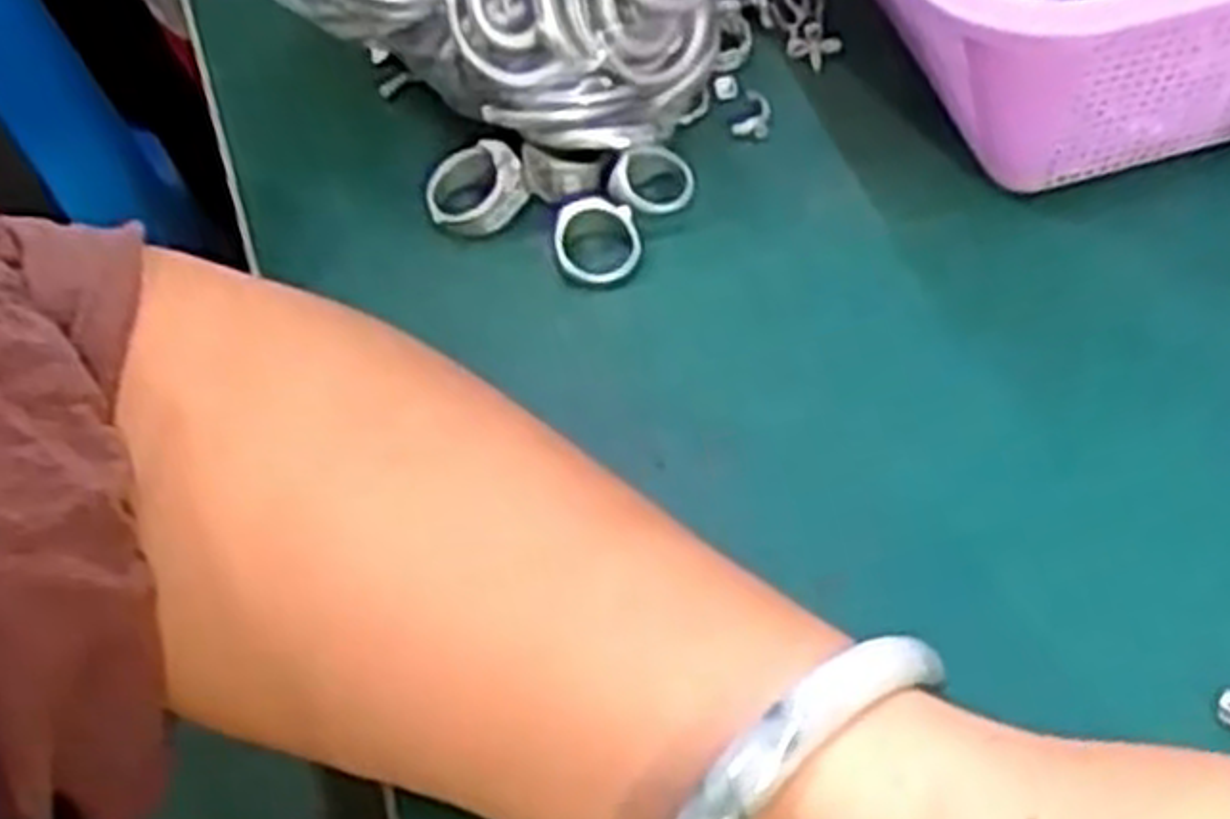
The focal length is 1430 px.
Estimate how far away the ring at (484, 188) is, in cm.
40.5
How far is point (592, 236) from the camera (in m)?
0.393
